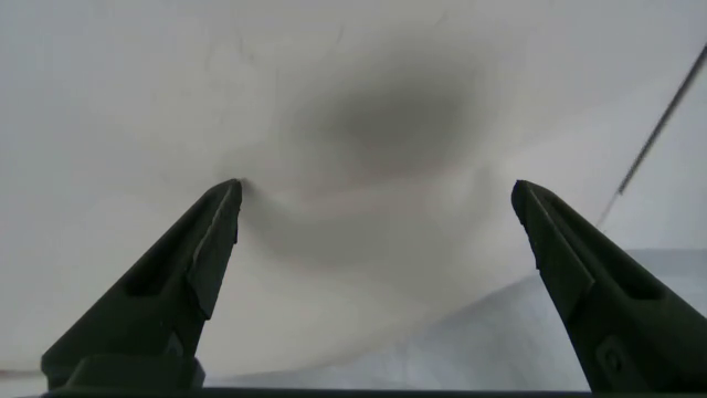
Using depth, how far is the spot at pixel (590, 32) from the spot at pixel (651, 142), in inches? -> Approx. 4.9 inches
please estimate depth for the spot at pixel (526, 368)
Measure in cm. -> Approx. 56.4 centimetres
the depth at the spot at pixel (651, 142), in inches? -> Approx. 9.8 inches
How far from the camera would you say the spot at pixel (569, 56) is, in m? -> Approx. 0.188 metres
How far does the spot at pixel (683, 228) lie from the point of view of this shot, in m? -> Approx. 0.390 metres
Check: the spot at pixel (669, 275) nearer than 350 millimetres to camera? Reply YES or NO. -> NO
